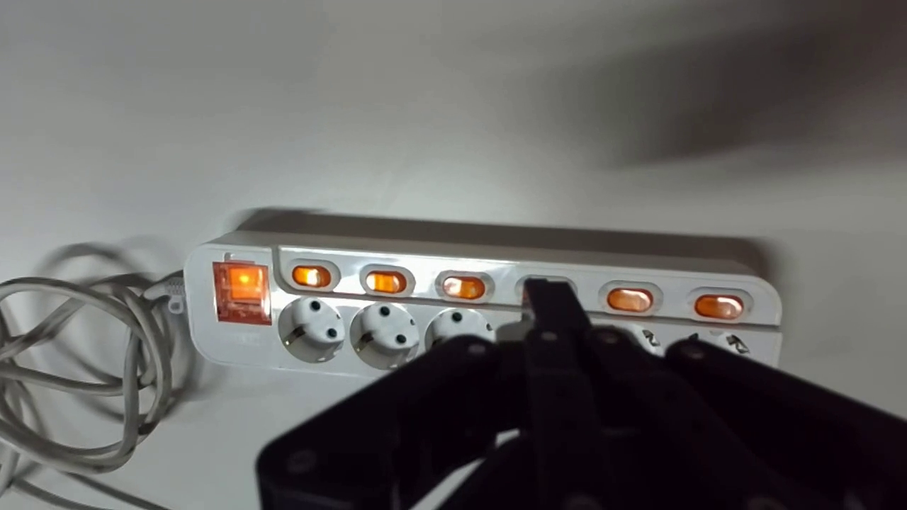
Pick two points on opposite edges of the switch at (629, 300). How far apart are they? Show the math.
Physical size ~ 2.2 cm
Endpoints: (606, 300), (652, 300)
Size in pixels = 652 - 606 = 46 px
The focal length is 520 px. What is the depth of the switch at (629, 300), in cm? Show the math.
Depth = focal length * physical size / size in pixels = 520 * 2.2 / 46 = 24.9 cm
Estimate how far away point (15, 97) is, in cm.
31.6
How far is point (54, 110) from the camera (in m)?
0.315
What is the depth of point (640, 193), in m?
0.280
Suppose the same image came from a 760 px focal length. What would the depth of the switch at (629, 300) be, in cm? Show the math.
Depth = focal length * physical size / size in pixels = 760 * 2.2 / 46 = 36.3 cm
